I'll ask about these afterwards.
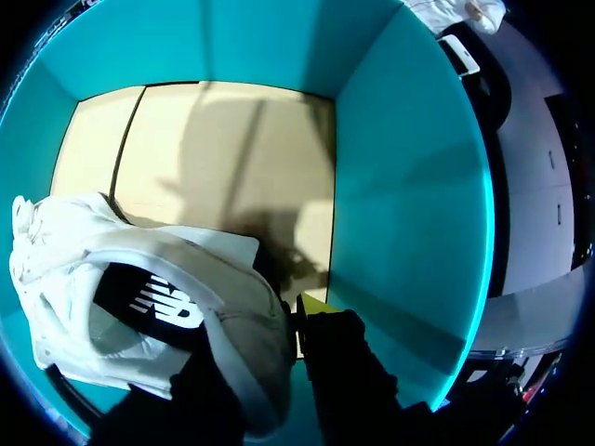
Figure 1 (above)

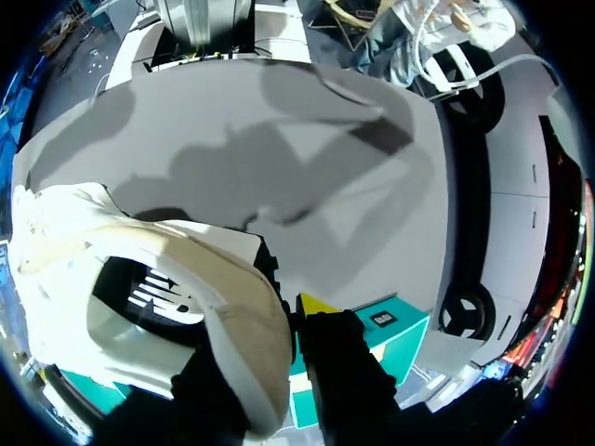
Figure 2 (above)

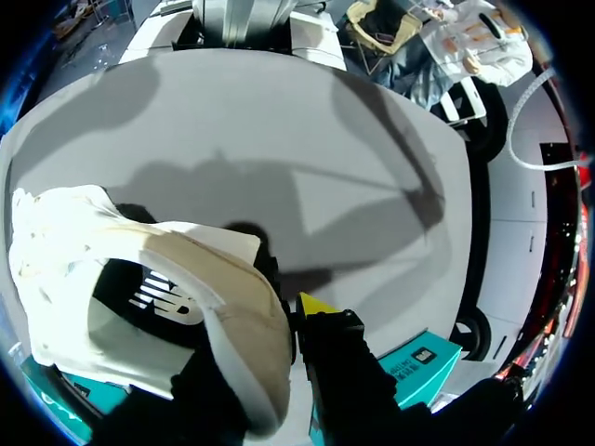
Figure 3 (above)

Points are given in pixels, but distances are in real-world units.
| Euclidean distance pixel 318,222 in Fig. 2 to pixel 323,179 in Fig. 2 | 8.8 cm |
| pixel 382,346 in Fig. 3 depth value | 34.3 cm |
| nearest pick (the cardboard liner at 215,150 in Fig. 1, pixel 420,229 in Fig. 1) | pixel 420,229 in Fig. 1 |
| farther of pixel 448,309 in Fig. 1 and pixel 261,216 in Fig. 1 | pixel 261,216 in Fig. 1 |
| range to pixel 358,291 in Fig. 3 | 30.7 cm |
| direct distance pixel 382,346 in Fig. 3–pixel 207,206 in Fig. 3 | 44.3 cm |
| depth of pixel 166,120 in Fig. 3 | 20.3 cm |
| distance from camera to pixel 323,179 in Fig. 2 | 39.0 cm |
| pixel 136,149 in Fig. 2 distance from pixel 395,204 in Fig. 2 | 60.7 cm |
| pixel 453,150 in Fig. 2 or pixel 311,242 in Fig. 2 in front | pixel 311,242 in Fig. 2 |
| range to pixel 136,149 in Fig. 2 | 27.7 cm |
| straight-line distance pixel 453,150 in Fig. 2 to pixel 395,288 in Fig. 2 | 211.2 cm |
